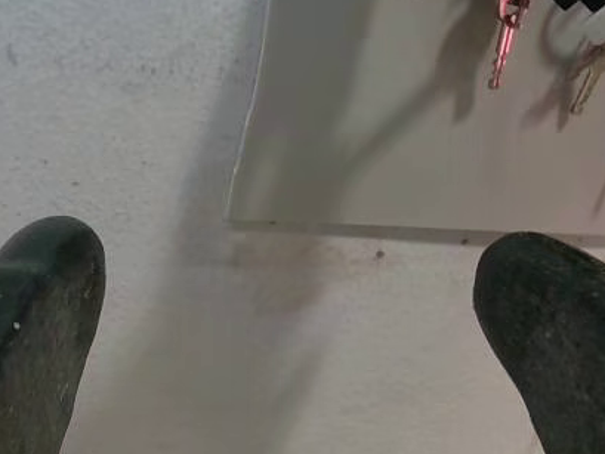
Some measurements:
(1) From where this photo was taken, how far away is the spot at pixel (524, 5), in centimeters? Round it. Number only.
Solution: 27
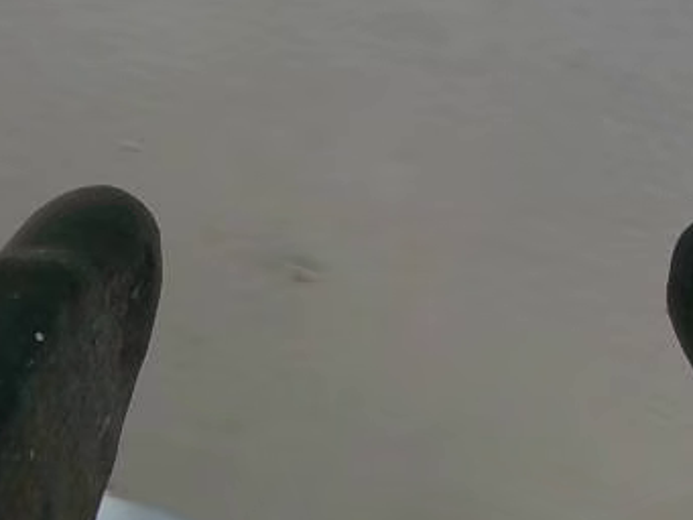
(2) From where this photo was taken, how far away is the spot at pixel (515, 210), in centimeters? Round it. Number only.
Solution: 30
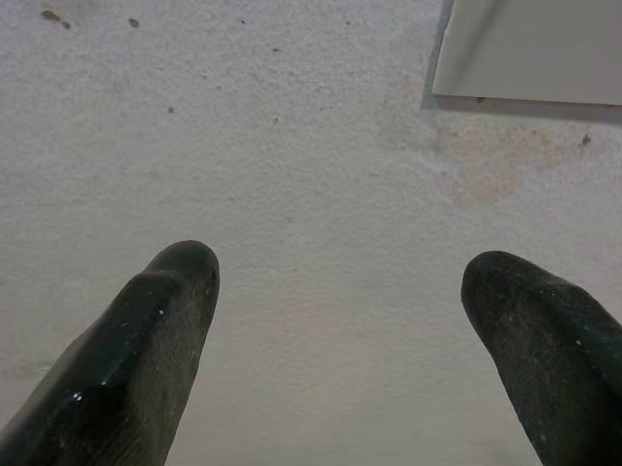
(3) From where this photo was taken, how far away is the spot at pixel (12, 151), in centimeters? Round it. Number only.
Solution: 16
